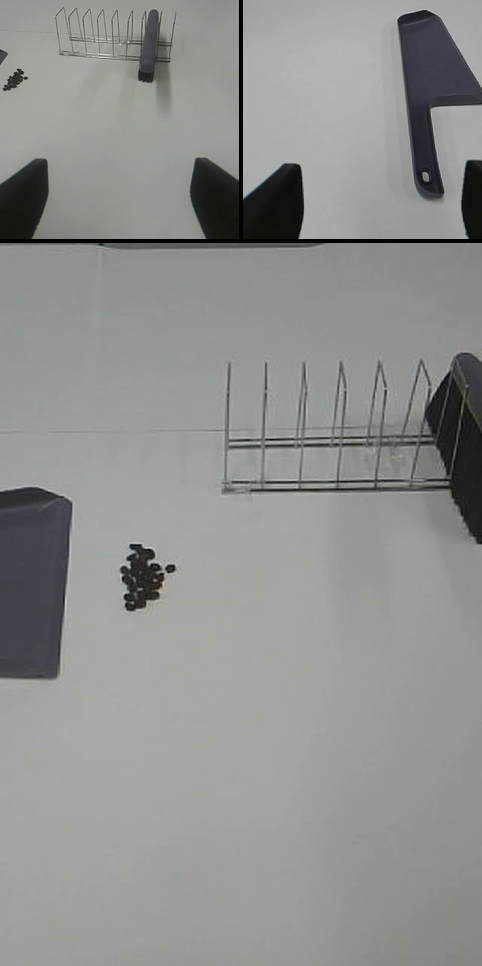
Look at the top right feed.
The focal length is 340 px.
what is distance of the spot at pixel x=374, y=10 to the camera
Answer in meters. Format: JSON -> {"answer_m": 0.597}
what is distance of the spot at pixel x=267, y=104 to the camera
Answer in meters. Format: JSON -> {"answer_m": 0.481}
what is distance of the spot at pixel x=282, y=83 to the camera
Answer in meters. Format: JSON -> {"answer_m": 0.502}
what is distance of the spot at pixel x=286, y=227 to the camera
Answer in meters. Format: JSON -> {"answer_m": 0.106}
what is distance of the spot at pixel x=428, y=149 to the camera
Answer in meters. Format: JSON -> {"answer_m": 0.418}
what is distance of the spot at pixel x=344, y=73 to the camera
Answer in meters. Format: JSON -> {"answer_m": 0.508}
